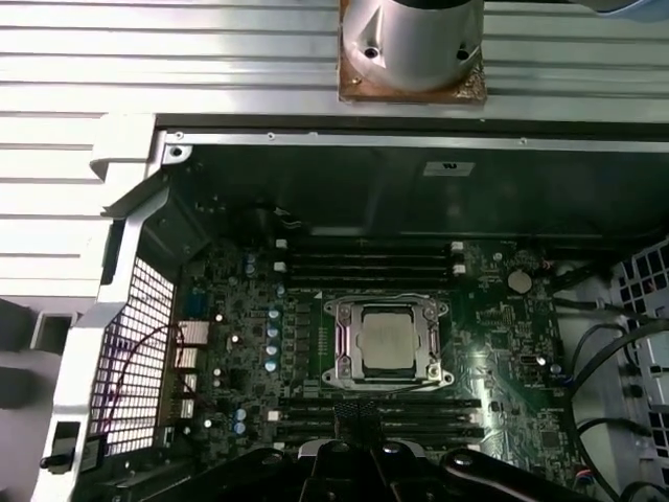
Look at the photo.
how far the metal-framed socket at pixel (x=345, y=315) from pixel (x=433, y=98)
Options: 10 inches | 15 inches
10 inches
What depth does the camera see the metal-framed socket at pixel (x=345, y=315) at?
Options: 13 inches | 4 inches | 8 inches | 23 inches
13 inches
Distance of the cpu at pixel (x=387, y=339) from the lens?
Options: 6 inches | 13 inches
13 inches
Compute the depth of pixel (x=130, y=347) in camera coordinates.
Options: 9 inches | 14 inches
9 inches
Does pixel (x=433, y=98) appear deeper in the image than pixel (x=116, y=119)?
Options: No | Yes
Yes
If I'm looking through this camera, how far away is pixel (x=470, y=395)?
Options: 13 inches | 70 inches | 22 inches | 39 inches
13 inches
